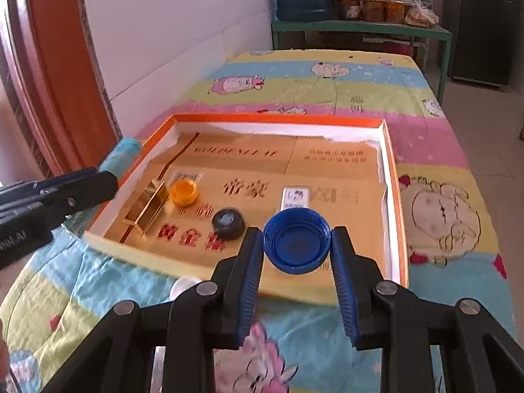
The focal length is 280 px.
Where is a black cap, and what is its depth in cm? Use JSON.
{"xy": [228, 223], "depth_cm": 24.2}
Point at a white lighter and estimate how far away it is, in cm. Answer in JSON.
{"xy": [296, 198], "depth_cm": 26.2}
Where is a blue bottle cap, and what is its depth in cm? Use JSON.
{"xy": [296, 241], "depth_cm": 12.3}
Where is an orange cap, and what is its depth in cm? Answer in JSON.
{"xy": [184, 193], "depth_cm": 27.6}
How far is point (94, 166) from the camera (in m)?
0.341
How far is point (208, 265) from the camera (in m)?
0.221
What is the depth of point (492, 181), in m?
1.032
